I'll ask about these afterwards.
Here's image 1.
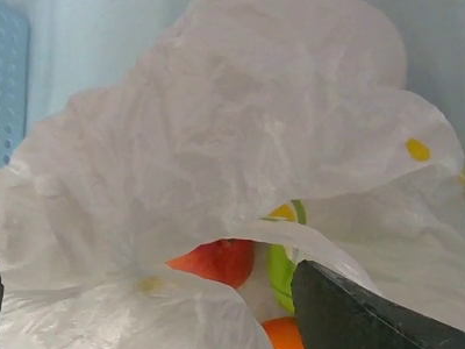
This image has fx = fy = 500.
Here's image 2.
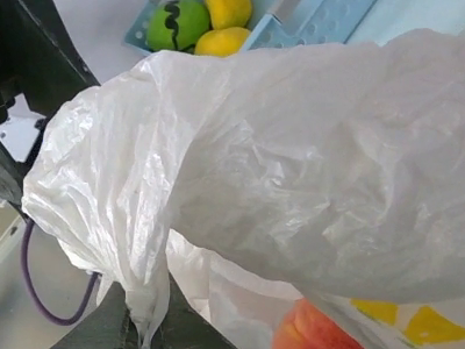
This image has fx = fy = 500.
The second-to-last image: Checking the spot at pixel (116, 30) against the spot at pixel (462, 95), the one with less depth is the spot at pixel (462, 95).
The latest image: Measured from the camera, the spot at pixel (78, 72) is 20.1 centimeters away.
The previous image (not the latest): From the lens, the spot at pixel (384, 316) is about 10.5 centimeters away.
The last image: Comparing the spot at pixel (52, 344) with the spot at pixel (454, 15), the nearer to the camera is the spot at pixel (454, 15).
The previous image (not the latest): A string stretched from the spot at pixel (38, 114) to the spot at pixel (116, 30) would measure 11.3 centimeters.
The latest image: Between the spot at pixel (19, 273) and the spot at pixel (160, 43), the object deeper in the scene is the spot at pixel (19, 273).
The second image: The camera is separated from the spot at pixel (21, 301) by 67.7 centimeters.
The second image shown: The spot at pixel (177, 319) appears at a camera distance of 9.6 centimeters.
